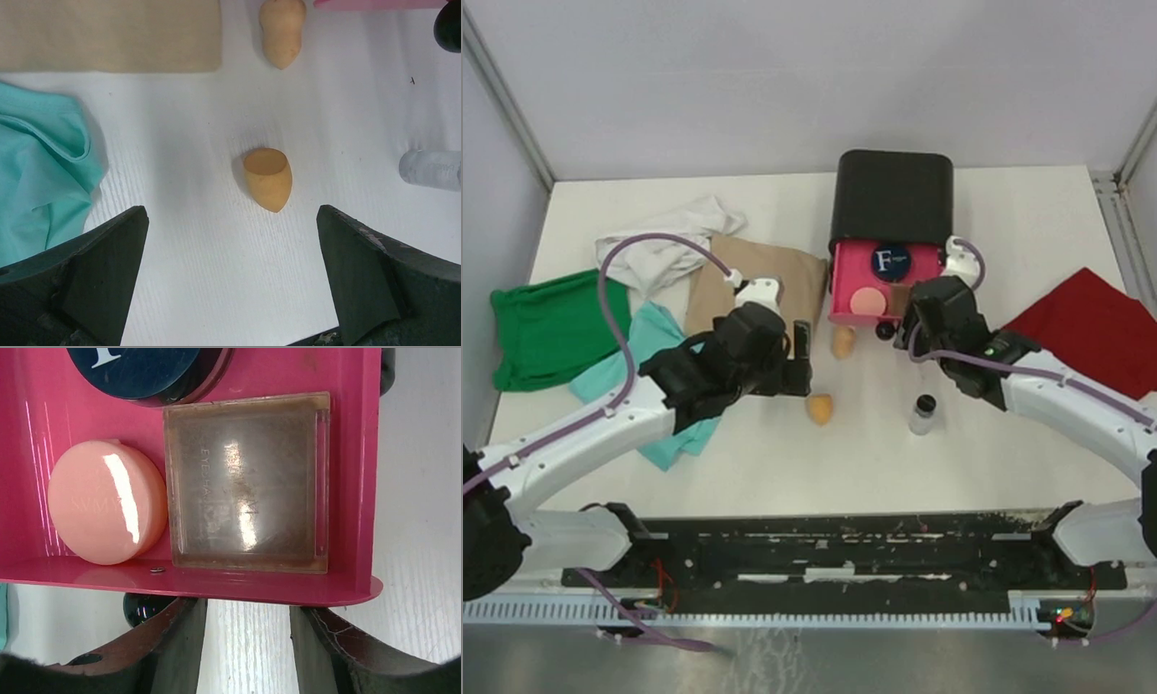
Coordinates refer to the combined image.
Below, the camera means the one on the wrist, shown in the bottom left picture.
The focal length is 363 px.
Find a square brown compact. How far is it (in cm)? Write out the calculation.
Location: (247, 482)
Edge pixels: (246, 399), (246, 570)
Size in pixels = 570 - 399 = 171 px
Physical size ≈ 6.5 cm
Distance = focal length · physical size / size in pixels = 363 · 6.5 / 171 = 13.8 cm
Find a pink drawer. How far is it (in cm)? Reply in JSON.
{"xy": [181, 583], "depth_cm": 13.7}
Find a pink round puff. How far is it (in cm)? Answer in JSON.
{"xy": [107, 501], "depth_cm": 15.2}
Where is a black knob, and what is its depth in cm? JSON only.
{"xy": [144, 607], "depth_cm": 20.2}
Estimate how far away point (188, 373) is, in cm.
12.7
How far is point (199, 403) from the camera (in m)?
0.137
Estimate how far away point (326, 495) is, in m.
0.132
